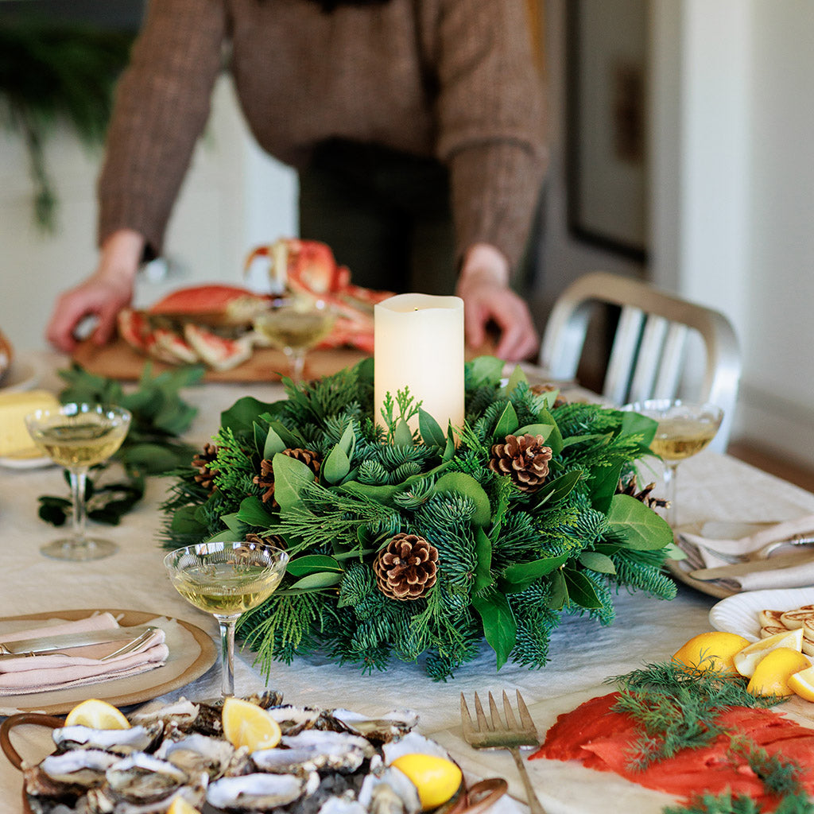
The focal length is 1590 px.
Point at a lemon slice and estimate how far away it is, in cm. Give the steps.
Location: (765, 649)
Edges: (735, 666), (802, 632)
Size in the image = √((802 - 735)² + (666 - 632)²) = 75 px
Actual size ≈ 6.2 cm
Distance = focal length · actual size / size in the image = 1590 · 6.2 / 75 = 131.4 cm
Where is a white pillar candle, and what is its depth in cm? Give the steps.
Location: (420, 354)
Edges: (409, 294), (443, 431)
Size in the image = √((443 - 409)² + (431 - 294)²) = 141 px
Actual size ≈ 12.4 cm
Distance = focal length · actual size / size in the image = 1590 · 12.4 / 141 = 139.8 cm
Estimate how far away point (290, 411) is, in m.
1.521
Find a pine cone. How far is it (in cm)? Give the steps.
Location: (406, 567)
Edges: (388, 596), (423, 538)
Size in the image = √((423 - 388)² + (596 - 538)²) = 68 px
Actual size ≈ 5.5 cm
Distance = focal length · actual size / size in the image = 1590 · 5.5 / 68 = 128.6 cm
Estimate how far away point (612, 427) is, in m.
1.485
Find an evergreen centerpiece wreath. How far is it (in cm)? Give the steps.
Location: (428, 519)
Edges: (163, 507), (668, 528)
Size in the image = √((668 - 163)² + (528 - 507)²) = 505 px
Actual size ≈ 43.3 cm
Distance = focal length · actual size / size in the image = 1590 · 43.3 / 505 = 136.3 cm
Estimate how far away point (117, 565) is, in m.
1.629
